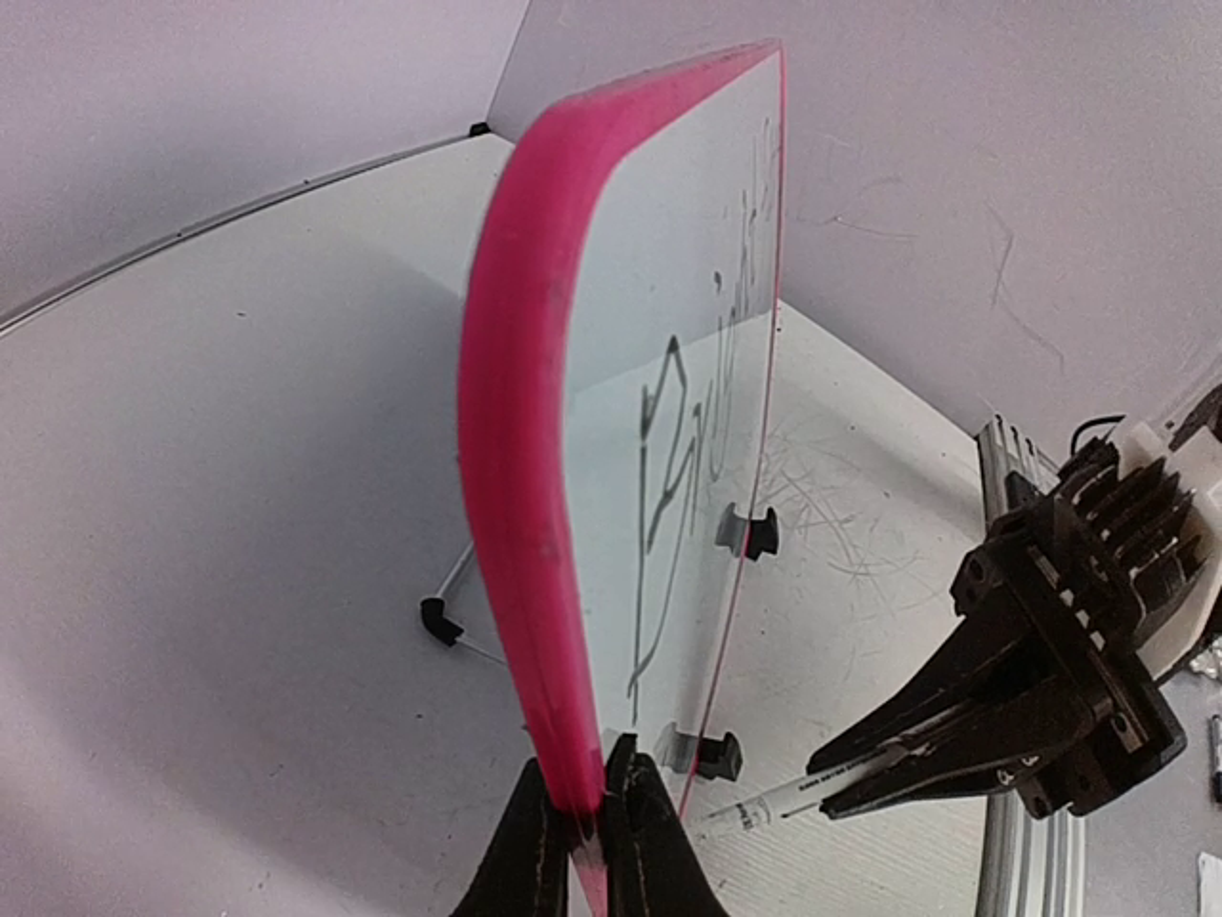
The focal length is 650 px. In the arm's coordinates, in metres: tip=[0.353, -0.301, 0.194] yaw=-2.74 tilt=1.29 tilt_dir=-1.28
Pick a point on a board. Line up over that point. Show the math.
Board: at (562, 348)
Spot straight below the gripper: (432, 898)
Error right in the image: about -0.029 m (measured parallel to the ground, though from here the point appears right of the landing spot)
Error up in the image: about 0.004 m
Image right, in the arm's axes = (cos(yaw), sin(yaw)) = (cos(-2.74), sin(-2.74)) = (-0.920, -0.391)
Image up, in the arm's axes = (-sin(yaw), cos(yaw)) = (0.391, -0.920)
Move = error right * image right + error up * image up = -0.029 * (-0.920, -0.391) + 0.004 * (0.391, -0.920) = (0.028, 0.008) m
New position = tip + move = (0.353, -0.301) + (0.028, 0.008) = (0.381, -0.293) m
Length of the move = sqrt(0.028^2 + 0.008^2) = 0.029 m
Lined up already (within 0.02 m)? 0.029 >= 0.02, so no
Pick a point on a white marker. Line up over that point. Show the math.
White marker: at (795, 797)
Spot straight below the gripper: (432, 898)
Error right in the image: about 0.085 m
Error up in the image: about 0.017 m
Image right, in the arm's axes = (cos(yaw), sin(yaw)) = (cos(-2.74), sin(-2.74)) = (-0.920, -0.391)
Image up, in the arm's axes = (-sin(yaw), cos(yaw)) = (0.391, -0.920)
Move = error right * image right + error up * image up = 0.085 * (-0.920, -0.391) + 0.017 * (0.391, -0.920) = (-0.072, -0.049) m
New position = tip + move = (0.353, -0.301) + (-0.072, -0.049) = (0.281, -0.350) m
Length of the move = sqrt((-0.072)^2 + (-0.049)^2) = 0.087 m
Lined up already (within 0.02 m)? 0.087 >= 0.02, so no
